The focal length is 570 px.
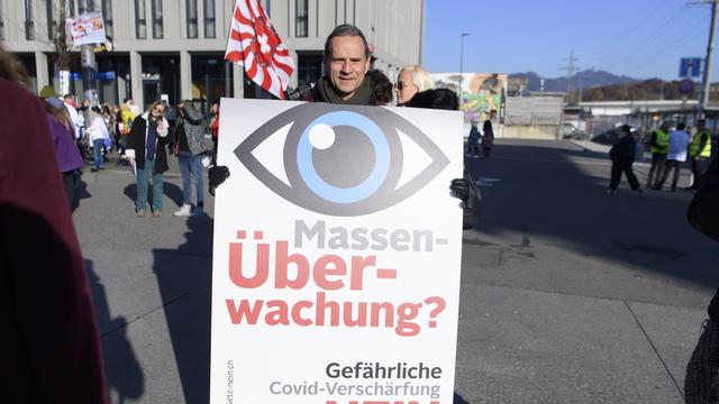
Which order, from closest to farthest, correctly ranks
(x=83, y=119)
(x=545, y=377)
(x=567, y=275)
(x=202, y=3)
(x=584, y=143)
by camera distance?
1. (x=545, y=377)
2. (x=567, y=275)
3. (x=83, y=119)
4. (x=202, y=3)
5. (x=584, y=143)

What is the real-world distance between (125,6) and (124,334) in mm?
31000

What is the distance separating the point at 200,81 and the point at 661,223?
91.7ft

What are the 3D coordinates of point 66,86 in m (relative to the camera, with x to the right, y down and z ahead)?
(-8.62, -3.39, 16.72)

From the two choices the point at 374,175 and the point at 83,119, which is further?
the point at 83,119

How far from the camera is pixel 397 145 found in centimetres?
235

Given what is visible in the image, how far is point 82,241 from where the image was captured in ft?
22.6

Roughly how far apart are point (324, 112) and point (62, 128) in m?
2.86

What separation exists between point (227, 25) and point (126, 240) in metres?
25.8

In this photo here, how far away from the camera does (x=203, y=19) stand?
30.6 m

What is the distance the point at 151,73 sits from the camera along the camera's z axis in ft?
106

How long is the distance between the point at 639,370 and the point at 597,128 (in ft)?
181

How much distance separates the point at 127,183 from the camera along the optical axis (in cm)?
1225

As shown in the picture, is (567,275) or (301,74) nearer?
(567,275)

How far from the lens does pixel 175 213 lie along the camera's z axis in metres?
8.77

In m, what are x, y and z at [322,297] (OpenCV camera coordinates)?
(-0.15, 0.40, 2.34)

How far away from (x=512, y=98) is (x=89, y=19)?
47761 mm

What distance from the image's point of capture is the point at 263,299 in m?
2.34

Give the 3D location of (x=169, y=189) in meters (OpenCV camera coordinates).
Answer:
(-3.89, -0.26, 11.59)

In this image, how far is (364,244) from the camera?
2.34 metres

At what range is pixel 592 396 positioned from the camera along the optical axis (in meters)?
3.42

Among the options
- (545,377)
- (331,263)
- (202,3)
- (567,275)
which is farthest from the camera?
(202,3)

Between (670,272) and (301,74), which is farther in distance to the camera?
(301,74)
